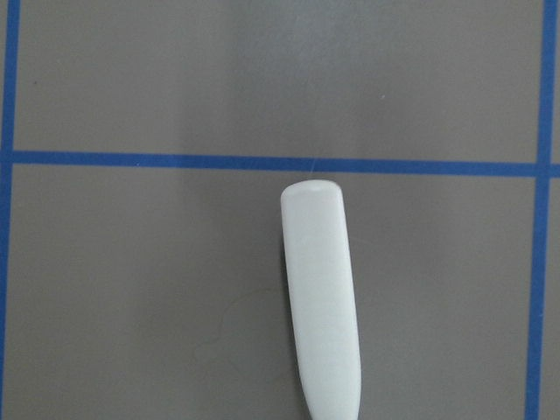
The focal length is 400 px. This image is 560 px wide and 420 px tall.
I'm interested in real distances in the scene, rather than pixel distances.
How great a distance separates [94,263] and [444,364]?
0.882 feet

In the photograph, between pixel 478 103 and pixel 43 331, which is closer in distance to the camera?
pixel 478 103

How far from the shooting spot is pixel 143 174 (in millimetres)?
304

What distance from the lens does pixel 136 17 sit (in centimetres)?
30.1

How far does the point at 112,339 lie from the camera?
307 millimetres

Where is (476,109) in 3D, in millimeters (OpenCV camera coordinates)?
(139, -70, 288)

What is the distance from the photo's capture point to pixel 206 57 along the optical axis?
29.8 cm

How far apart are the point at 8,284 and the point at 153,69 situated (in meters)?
0.20

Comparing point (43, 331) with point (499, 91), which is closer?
point (499, 91)

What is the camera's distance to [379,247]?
0.29m

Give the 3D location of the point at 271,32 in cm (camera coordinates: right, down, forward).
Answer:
(-0.7, -12.8, 29.5)

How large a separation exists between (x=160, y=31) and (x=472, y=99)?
0.23m

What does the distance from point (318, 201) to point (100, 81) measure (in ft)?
0.63

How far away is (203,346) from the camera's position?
0.992ft

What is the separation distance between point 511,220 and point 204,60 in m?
0.25

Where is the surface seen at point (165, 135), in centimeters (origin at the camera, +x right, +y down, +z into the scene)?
(-8.6, -5.5, 30.2)

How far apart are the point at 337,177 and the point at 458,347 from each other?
151 mm

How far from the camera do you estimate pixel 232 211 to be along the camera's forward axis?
0.30 m

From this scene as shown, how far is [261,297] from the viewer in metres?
0.30

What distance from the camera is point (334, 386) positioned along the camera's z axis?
9.52 inches
